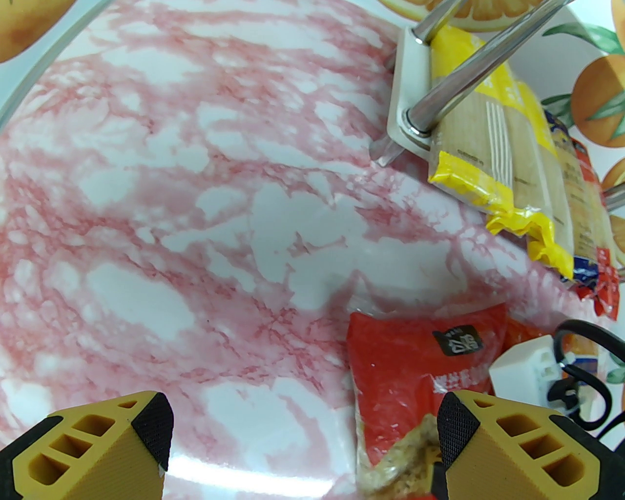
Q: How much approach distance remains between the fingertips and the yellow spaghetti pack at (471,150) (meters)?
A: 0.172 m
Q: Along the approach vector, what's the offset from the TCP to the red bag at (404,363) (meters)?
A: 0.097 m
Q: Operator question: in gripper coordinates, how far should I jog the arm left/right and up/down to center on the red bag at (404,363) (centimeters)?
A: right 8.3 cm; down 9.1 cm
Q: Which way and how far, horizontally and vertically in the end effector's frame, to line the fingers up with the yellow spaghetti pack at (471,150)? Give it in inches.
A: right 5.8 in; up 2.0 in
